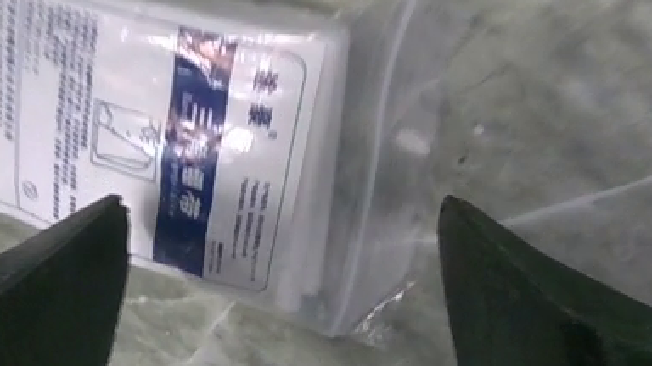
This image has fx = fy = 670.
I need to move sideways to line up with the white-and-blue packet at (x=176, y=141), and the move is 2.4 cm to the left.
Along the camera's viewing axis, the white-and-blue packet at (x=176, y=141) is 14.9 cm out.
